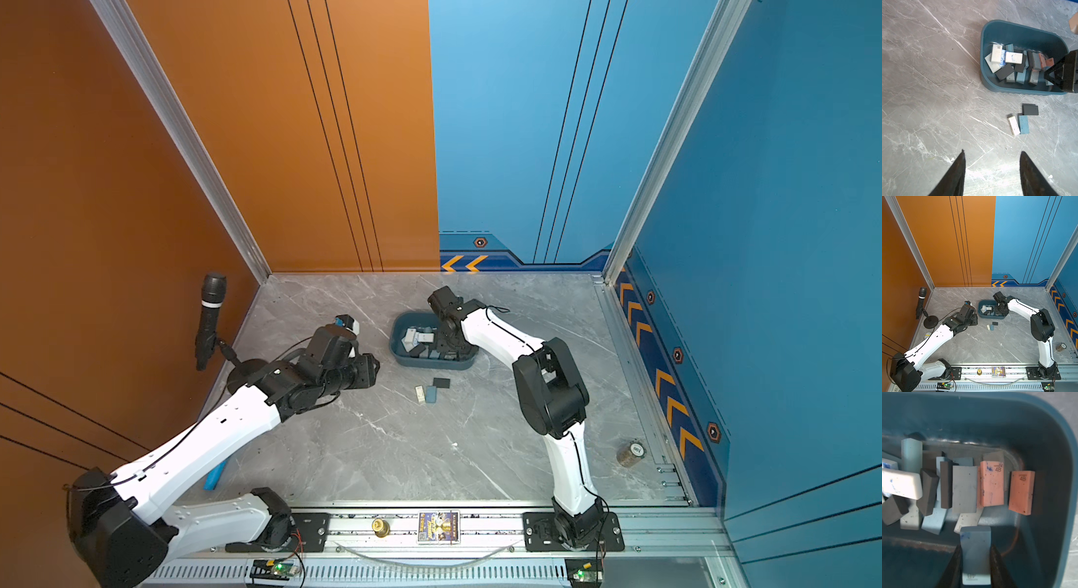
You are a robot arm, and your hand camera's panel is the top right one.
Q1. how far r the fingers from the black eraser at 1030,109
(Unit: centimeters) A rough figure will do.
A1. about 23 centimeters

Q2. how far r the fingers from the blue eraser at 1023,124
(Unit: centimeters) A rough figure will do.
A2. about 21 centimeters

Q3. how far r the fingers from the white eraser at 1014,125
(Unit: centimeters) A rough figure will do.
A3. about 19 centimeters

